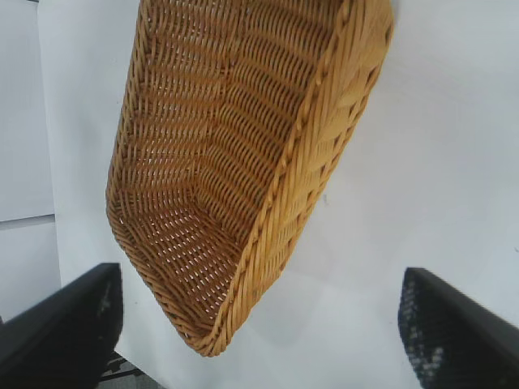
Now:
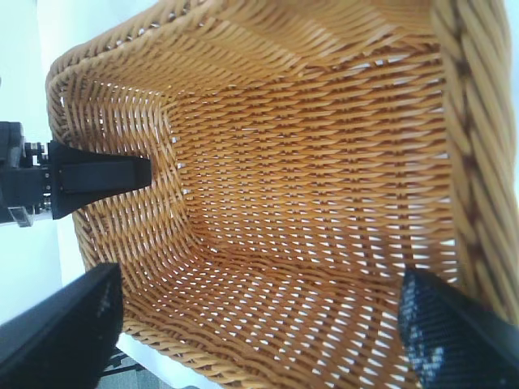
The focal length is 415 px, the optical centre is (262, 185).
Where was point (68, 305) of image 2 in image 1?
on the gripper
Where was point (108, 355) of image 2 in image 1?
on the gripper
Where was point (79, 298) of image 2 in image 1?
on the gripper
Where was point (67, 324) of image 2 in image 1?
on the gripper
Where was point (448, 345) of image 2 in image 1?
on the gripper
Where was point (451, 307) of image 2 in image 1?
on the gripper
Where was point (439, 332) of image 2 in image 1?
on the gripper
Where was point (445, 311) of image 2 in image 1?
on the gripper
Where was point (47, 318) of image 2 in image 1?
on the gripper
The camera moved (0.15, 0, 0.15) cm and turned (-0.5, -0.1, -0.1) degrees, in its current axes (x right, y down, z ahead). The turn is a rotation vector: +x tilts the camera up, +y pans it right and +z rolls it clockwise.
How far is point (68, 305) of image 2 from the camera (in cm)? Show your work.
Same point in image 1: it moves with the camera, so can't triangulate
Depth by eye ~ 9.1 cm
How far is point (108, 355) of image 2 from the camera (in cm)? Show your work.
Same point in image 1: it moves with the camera, so can't triangulate
Depth by eye ~ 11.2 cm
